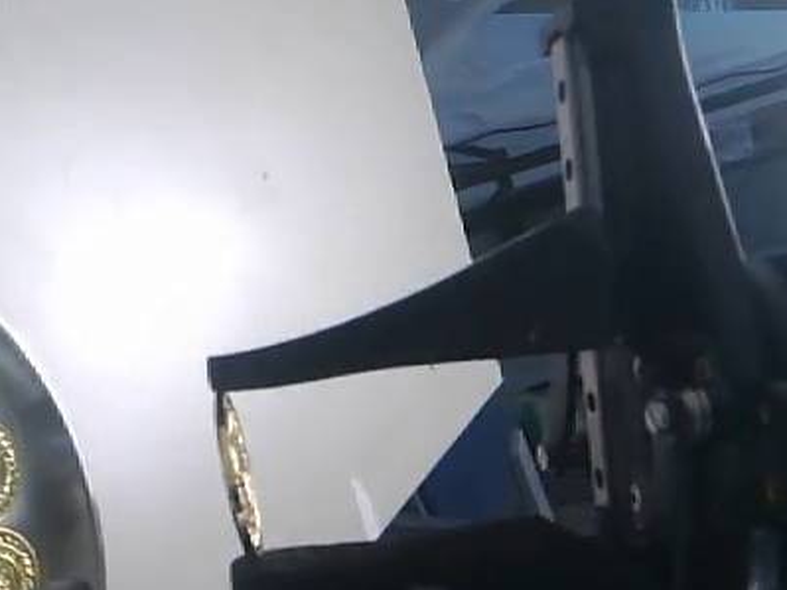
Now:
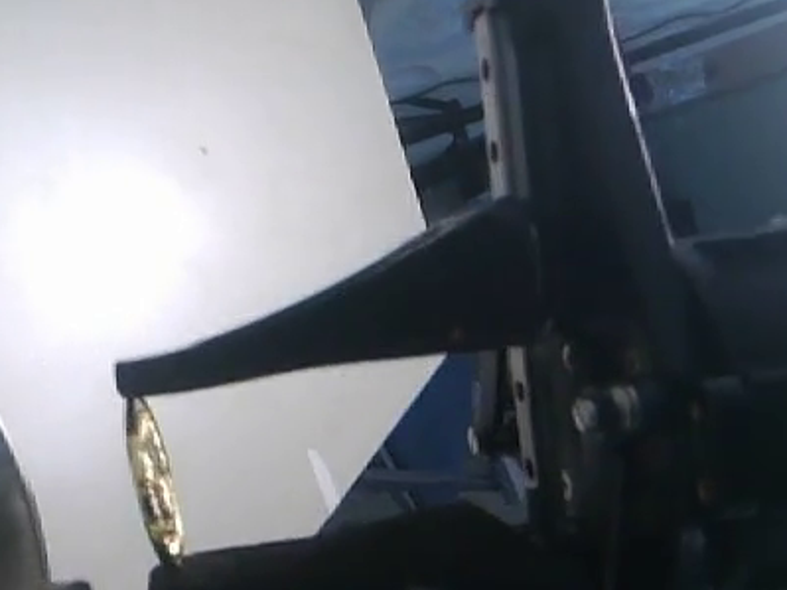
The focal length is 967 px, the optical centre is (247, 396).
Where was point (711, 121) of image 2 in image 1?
[756, 180]
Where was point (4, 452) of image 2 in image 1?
[68, 449]
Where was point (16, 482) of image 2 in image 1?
[80, 480]
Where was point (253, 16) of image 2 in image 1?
[315, 51]
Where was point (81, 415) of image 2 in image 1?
[141, 422]
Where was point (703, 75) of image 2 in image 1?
[750, 135]
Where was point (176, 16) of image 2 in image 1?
[244, 46]
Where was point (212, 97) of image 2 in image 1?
[274, 125]
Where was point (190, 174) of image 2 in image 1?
[251, 197]
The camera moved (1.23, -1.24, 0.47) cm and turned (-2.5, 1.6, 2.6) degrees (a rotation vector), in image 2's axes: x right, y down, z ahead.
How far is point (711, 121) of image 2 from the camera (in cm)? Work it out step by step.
In image 1: (756, 180)
Lens distortion: small
Without the rotation = (756, 180) rotated by (2.5, -1.6, -2.6) degrees = (716, 116)
Disparity in x = 716 - 711 = 5 px, too small to triangulate
Depth by eye ≈ 216.6 cm
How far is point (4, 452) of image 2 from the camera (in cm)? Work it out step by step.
In image 1: (68, 449)
Lens distortion: small
Without the rotation = (68, 449) rotated by (2.5, -1.6, -2.6) degrees = (42, 416)
Disparity in x = 42 - 4 = 38 px
Pixels from centre = 42 - 247 = -205 px
Depth = (focal length * move right - pixels from centre * move ahead) / disparity = (967 * 1.23 - (-205) * 0.47) / 38 = (1189.41 - (-96.35)) / 38 = 1285.76 / 38 = 33.8 cm
